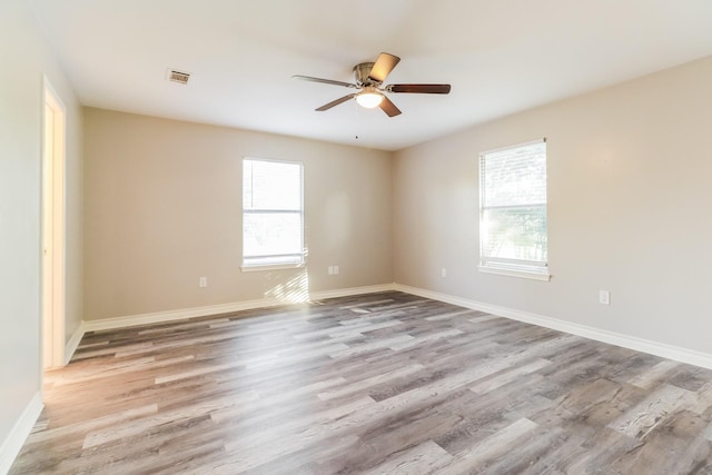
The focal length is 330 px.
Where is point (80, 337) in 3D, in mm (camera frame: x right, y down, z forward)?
(-2850, 1036, 3434)

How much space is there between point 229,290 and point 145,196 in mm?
1566

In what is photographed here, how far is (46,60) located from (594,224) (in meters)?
4.84

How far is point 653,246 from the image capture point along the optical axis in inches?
117

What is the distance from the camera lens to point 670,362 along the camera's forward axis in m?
2.78

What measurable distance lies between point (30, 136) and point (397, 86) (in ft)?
7.83

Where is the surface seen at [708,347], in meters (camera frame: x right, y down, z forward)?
(2.85, 0.89, 2.68)

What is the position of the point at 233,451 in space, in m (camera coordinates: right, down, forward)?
(-0.63, 1.09, 1.69)

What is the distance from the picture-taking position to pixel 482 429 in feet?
6.13

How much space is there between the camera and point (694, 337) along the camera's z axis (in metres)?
2.75

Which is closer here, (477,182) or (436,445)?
(436,445)

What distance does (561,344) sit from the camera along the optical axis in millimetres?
3203

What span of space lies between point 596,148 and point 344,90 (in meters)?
2.60

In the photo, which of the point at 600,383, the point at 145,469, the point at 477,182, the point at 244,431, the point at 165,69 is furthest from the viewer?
the point at 477,182

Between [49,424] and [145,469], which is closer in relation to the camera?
[145,469]

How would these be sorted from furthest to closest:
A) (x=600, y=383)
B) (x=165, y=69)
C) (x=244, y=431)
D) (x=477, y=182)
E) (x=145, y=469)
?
(x=477, y=182), (x=165, y=69), (x=600, y=383), (x=244, y=431), (x=145, y=469)

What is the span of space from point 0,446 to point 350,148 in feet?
16.3

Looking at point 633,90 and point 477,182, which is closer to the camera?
point 633,90

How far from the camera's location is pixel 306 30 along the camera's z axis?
7.62ft

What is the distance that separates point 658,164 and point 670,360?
1.70m

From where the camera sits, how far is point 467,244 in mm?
4648

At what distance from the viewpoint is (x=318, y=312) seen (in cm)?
444

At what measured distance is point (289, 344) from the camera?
10.6 ft
